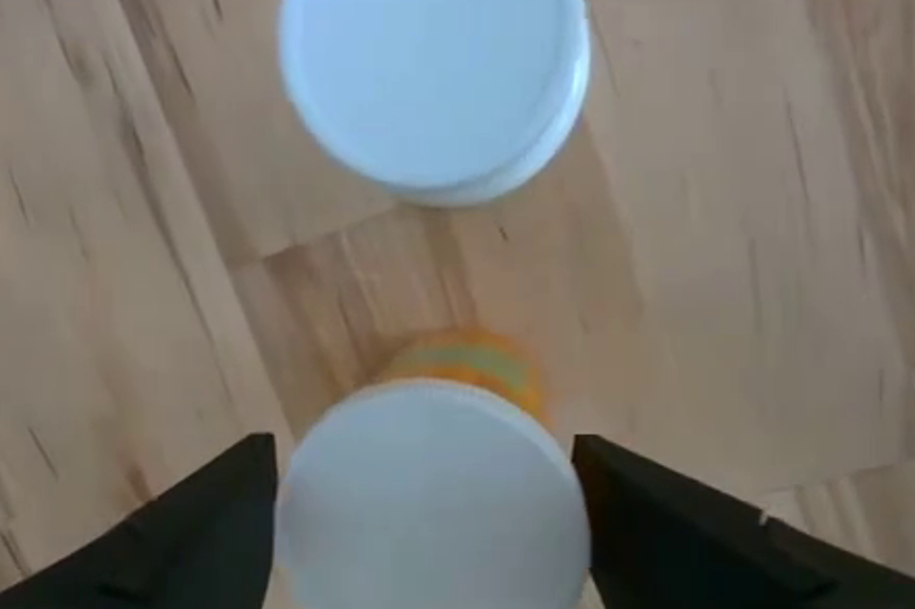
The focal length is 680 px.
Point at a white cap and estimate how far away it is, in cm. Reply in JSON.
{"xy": [433, 520], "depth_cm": 9.5}
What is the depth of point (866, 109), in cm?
13.4
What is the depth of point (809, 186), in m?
0.138
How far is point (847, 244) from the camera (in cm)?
13.9
